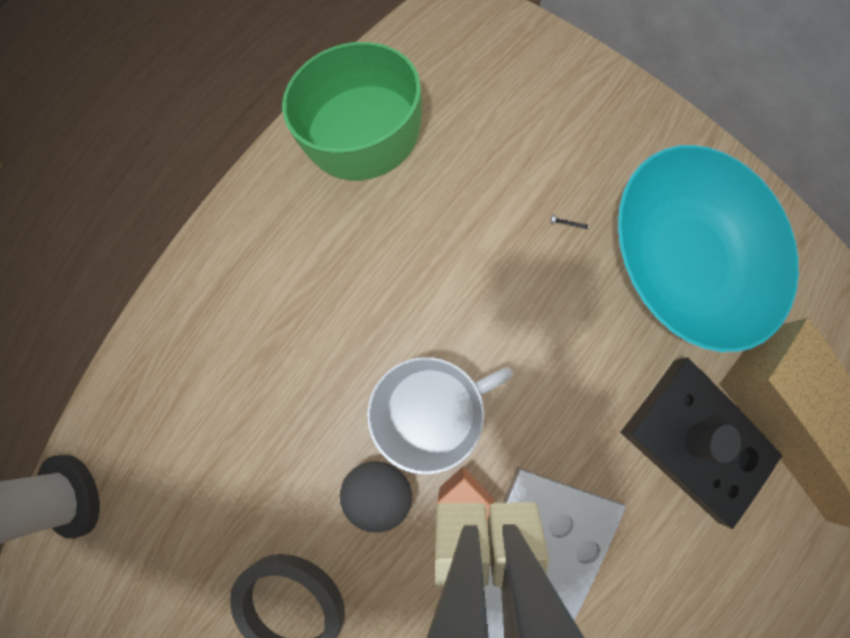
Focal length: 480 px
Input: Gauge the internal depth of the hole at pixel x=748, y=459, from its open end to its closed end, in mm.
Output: 17
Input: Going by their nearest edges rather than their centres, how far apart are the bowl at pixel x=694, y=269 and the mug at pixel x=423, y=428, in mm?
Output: 116
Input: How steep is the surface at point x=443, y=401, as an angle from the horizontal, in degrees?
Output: 0
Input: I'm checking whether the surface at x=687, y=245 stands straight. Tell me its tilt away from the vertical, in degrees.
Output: 90
